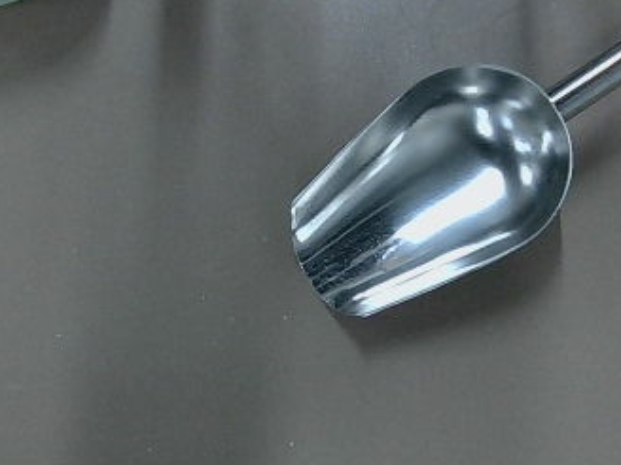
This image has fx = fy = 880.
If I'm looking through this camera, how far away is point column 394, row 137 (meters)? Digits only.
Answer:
0.43
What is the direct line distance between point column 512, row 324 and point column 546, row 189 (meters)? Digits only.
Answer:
0.07
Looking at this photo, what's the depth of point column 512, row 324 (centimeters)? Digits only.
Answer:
44
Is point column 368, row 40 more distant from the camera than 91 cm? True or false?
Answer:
False
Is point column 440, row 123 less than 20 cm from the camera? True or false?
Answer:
False
